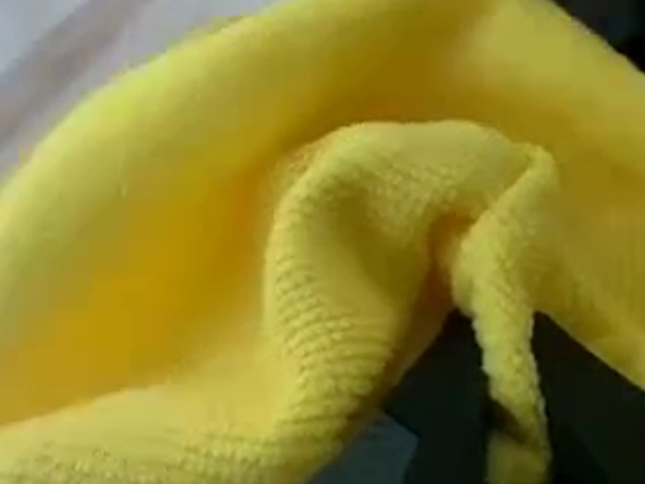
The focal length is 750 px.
**i need the depth for pixel (625, 282)
Round it. Say it as you would aloud.**
Ten centimetres.

**quick q: pixel (323, 238) under 4 centimetres from the cam? True or false?**
False.

**If you measured from the camera, would pixel (196, 296) or pixel (339, 305) be closer?**
Pixel (339, 305).

**What's the camera's distance to pixel (319, 12)? Round it. Say it as you would aloud.**
Eleven centimetres.

**From this vantage point, how far off is pixel (56, 174)? Round it. Say it as you would aloud.**
Eleven centimetres.

